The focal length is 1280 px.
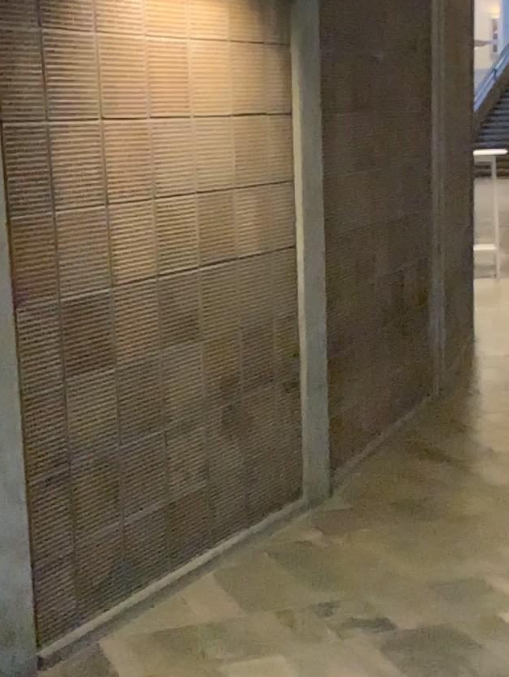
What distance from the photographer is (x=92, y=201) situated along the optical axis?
3816 mm

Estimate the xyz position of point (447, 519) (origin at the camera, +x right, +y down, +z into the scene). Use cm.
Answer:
(74, 69, 488)

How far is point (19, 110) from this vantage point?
3509 millimetres

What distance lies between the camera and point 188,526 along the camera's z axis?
4.41 meters

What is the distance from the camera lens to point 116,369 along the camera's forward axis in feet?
13.0

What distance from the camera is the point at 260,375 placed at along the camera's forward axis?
480 centimetres

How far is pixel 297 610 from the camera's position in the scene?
4057mm

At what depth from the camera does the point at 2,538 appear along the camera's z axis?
356 centimetres

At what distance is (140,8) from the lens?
3.95m

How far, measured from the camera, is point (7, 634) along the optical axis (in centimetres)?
359
